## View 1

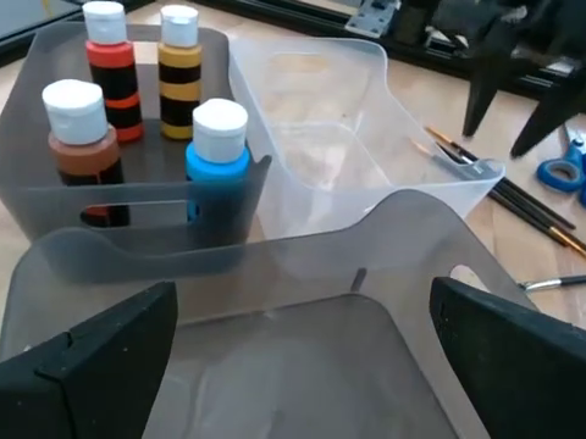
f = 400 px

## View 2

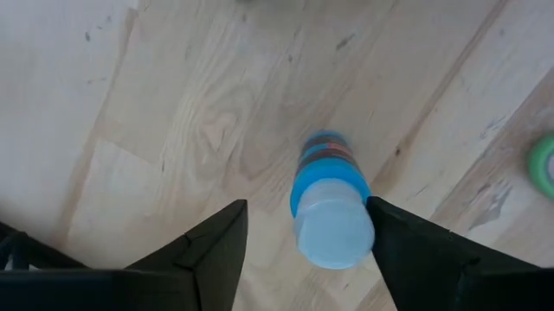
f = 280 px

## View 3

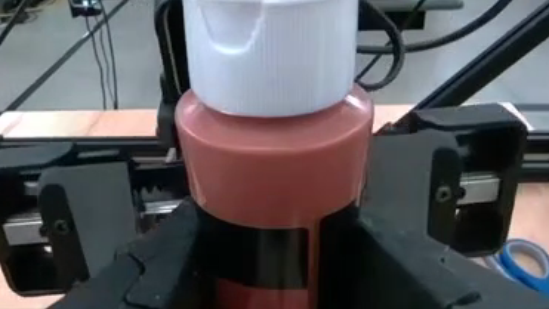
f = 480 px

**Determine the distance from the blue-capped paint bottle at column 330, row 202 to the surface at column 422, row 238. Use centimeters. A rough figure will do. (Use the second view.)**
About 3 cm, straight-line.

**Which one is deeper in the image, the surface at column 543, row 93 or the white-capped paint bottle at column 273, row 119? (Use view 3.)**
Looks like the surface at column 543, row 93.

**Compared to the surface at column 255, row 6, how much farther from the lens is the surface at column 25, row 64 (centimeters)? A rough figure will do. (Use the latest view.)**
Around 298 cm deeper.

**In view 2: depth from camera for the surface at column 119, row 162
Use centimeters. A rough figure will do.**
It's 22 cm away.

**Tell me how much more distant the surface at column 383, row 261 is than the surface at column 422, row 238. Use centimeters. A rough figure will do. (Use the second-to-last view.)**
Looks like 2 cm.

